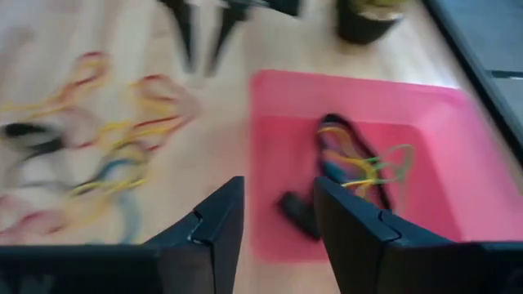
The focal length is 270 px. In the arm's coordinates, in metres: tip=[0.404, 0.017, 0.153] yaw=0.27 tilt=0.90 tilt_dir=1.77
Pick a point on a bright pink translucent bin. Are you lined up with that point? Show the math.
Bright pink translucent bin: pixel (463, 202)
Where the gripper would land, going straight down: (256, 255)
Offset right in the picture ≈ 0.232 m
Offset up in the picture ≈ 0.057 m
Picture right, in the arm's axes = (cos(yaw), sin(yaw)) = (cos(0.27), sin(0.27)) = (0.964, 0.267)
Picture up, in the arm's axes = (-sin(yaw), cos(yaw)) = (-0.267, 0.964)
Move = offset right × picture right + offset up × picture up = 0.232 × (0.964, 0.267) + 0.057 × (-0.267, 0.964) = (0.208, 0.117) m
Goal = tip + move = (0.404, 0.017) + (0.208, 0.117) = (0.612, 0.134) m
Distance to move = √(0.208² + 0.117²) = 0.239 m
Lined up (within 0.02 m)? 0.239 ≥ 0.02, so no
